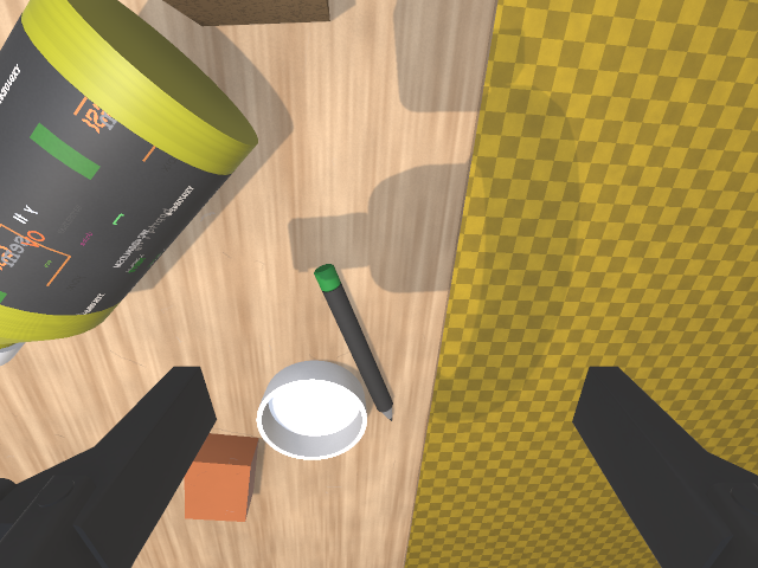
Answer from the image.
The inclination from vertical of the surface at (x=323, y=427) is 90°.
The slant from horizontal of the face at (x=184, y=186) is 57°.
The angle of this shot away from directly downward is 25°.
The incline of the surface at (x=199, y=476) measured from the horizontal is 0°.
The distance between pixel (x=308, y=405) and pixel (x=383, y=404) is 50 millimeters.
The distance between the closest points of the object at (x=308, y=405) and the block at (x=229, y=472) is 19 millimeters.
